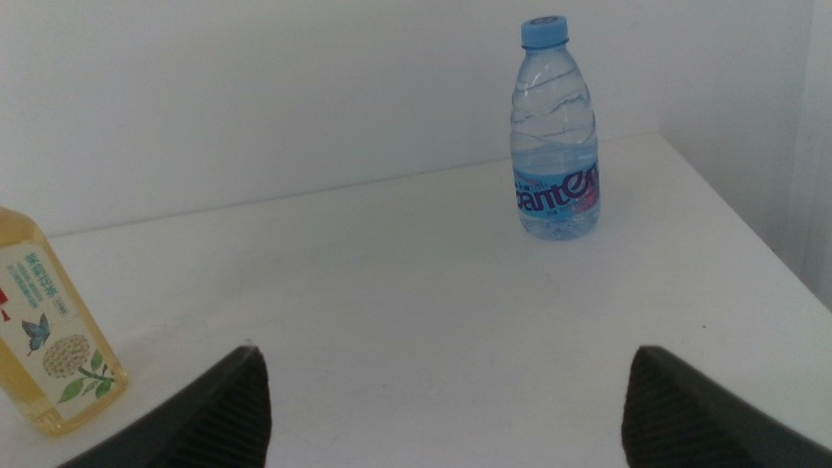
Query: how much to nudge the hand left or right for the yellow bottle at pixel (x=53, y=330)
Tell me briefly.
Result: Looks like 22.8 centimetres to the left.
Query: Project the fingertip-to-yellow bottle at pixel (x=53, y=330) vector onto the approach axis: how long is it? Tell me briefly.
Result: 21.6 centimetres along the approach axis.
